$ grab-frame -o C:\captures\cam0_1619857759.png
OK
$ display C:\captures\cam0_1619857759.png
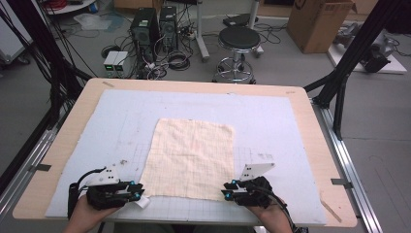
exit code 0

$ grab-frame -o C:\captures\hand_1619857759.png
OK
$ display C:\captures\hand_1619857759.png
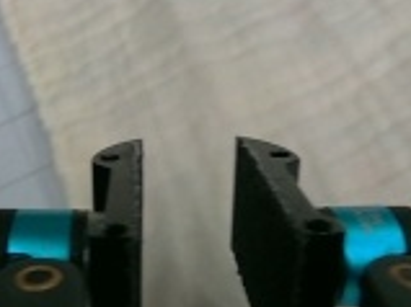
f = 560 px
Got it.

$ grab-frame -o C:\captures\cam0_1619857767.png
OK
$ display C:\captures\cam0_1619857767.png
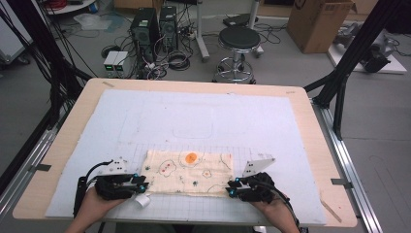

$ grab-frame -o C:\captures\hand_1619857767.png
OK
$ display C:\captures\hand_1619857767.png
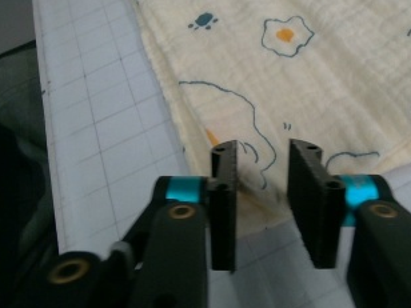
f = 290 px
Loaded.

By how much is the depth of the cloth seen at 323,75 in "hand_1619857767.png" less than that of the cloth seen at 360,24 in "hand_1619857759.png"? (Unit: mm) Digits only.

26

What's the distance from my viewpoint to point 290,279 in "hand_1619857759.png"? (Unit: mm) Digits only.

75

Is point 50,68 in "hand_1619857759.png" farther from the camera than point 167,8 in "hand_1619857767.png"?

no

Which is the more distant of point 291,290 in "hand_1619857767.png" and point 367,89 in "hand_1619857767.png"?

point 367,89 in "hand_1619857767.png"

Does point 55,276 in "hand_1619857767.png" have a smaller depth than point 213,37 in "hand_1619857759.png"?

yes

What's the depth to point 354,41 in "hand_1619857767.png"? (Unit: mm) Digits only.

140

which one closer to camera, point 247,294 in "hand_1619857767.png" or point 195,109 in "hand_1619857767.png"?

point 247,294 in "hand_1619857767.png"

